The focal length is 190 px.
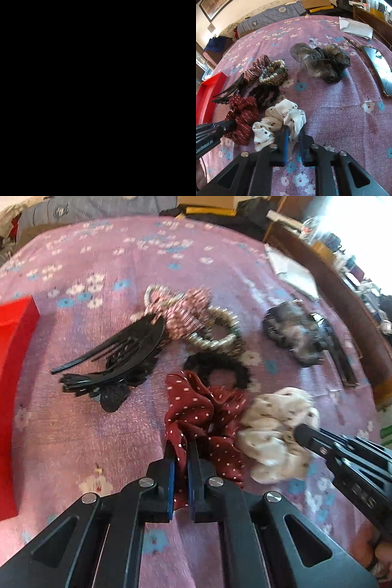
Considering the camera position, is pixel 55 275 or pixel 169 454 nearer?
pixel 169 454

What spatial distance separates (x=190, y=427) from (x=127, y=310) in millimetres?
157

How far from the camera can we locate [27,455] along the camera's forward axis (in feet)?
0.337

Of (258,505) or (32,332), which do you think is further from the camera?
(32,332)

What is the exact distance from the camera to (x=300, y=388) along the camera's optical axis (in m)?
0.211

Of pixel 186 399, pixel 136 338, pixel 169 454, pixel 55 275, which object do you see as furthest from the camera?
pixel 55 275

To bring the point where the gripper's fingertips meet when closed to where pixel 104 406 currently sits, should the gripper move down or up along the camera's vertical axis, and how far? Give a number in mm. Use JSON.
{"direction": "up", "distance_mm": 26}

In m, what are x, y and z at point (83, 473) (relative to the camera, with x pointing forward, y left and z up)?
(0.116, 0.087, -0.065)

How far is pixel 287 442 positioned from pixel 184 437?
0.095 metres

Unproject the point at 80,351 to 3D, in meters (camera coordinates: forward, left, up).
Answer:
(0.155, 0.113, 0.041)

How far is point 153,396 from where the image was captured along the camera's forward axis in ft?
0.517

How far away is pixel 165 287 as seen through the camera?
22.1 cm

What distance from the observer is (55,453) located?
0.372 ft

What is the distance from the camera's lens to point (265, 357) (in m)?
0.213

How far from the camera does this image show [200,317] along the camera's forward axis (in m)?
0.168

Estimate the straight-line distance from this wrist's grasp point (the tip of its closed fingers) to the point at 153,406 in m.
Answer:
0.044

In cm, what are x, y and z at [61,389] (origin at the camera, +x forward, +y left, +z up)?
(13.5, 12.1, 0.3)

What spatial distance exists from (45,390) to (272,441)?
0.207 m

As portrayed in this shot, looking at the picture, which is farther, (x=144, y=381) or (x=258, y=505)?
(x=144, y=381)

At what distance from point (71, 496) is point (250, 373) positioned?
0.207 m

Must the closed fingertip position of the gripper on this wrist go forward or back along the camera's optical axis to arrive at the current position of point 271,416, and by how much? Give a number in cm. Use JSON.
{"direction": "forward", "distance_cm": 2.7}

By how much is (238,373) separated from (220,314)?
79mm

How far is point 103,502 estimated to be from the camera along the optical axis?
0.200 ft

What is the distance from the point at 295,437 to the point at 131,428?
0.447 ft

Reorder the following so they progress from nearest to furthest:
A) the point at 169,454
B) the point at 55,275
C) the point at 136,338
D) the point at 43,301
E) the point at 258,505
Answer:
the point at 258,505, the point at 169,454, the point at 136,338, the point at 43,301, the point at 55,275

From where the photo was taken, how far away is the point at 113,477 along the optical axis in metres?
0.122

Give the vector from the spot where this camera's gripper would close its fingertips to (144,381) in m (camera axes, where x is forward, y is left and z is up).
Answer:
(0.030, 0.035, 0.048)
